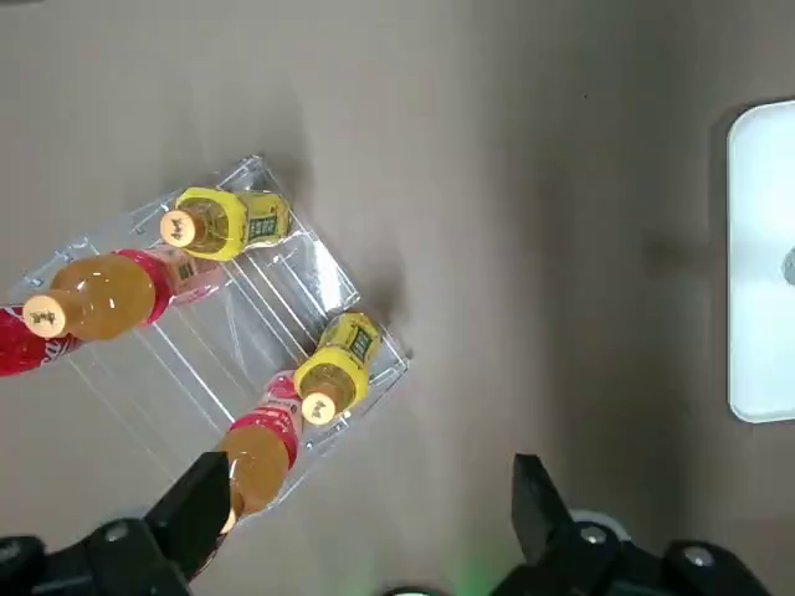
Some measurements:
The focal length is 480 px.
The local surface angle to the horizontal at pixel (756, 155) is 0 degrees.
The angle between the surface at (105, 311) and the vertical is 18 degrees.
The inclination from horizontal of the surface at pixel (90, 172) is 0 degrees.
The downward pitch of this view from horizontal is 78 degrees.
